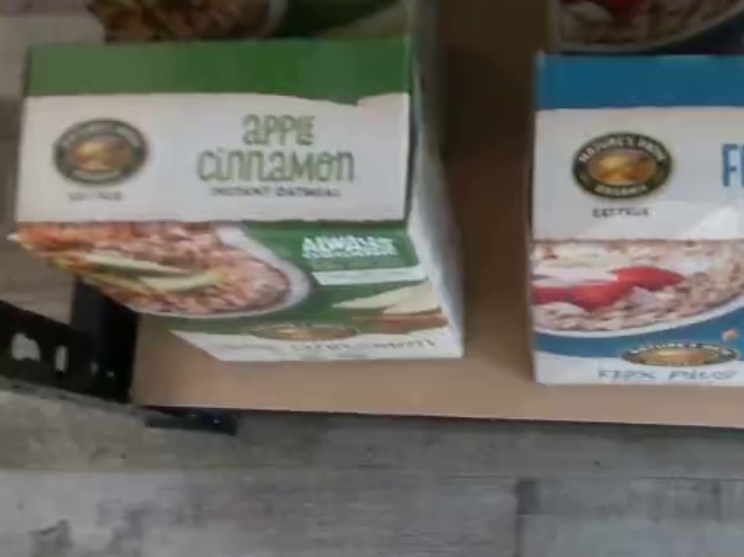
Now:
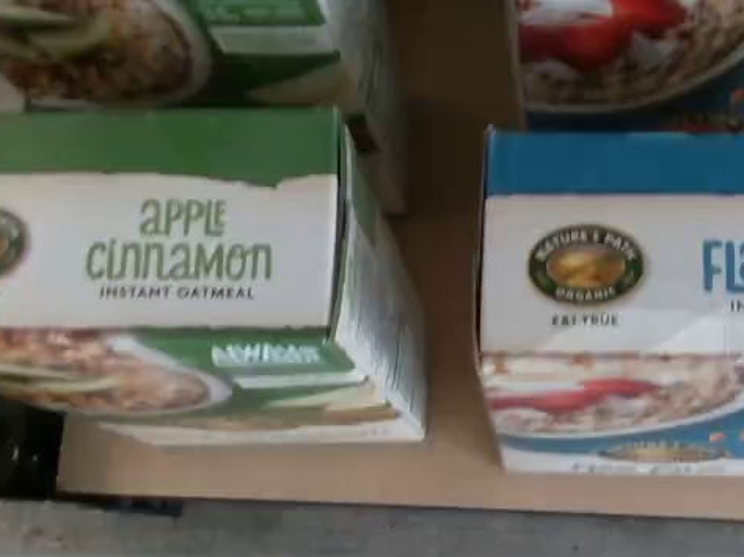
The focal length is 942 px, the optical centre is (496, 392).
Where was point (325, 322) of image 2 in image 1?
[401, 216]
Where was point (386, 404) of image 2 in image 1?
[438, 308]
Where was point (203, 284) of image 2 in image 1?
[297, 185]
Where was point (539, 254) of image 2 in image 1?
[582, 157]
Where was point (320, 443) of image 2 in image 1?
[370, 358]
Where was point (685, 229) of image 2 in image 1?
[707, 135]
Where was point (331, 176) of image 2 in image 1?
[404, 94]
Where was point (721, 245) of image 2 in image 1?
[737, 148]
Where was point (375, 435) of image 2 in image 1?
[420, 348]
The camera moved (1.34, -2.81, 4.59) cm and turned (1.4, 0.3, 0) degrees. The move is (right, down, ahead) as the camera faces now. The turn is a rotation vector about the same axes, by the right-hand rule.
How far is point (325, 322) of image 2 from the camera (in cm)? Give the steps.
Match in image 1: (401, 216)
Lens distortion: small
Without the rotation = (401, 216) rotated by (-1.4, -0.3, 0) degrees = (396, 240)
Shift in y = 240 - 322 = -82 px
Pixels from centre = 240 - 392 = -152 px
Depth = (focal length * move down - pixels from centre * move ahead) / shift = (942 * (-2.81) - (-152) * 4.59) / (-82) = (-2647.02 - (-697.68)) / (-82) = -1949.34 / (-82) = 23.8 cm
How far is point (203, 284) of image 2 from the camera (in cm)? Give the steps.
Match in image 1: (297, 185)
Lens distortion: small
Without the rotation = (297, 185) rotated by (-1.4, -0.3, 0) degrees = (293, 209)
Shift in x = 293 - 203 = 90 px
Pixels from centre = 293 - 496 = -203 px
Depth = (focal length * move right - pixels from centre * move ahead) / shift = (942 * 1.34 - (-203) * 4.59) / 90 = (1262.28 - (-931.77)) / 90 = 2194.05 / 90 = 24.4 cm
